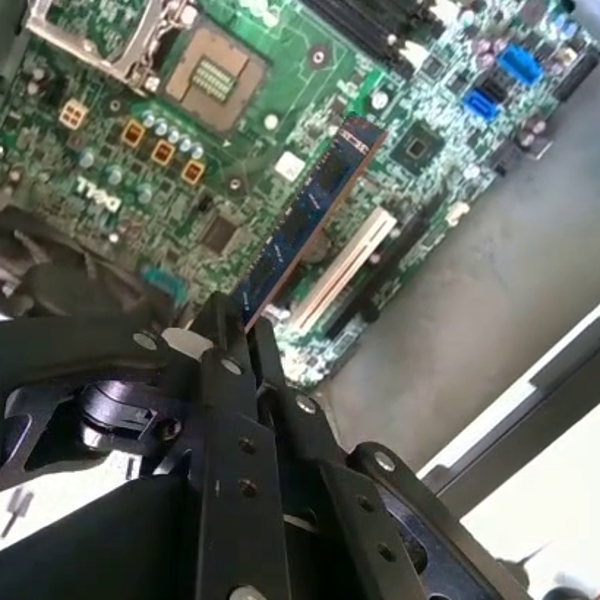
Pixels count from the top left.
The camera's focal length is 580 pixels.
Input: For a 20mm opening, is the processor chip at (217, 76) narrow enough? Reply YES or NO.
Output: NO
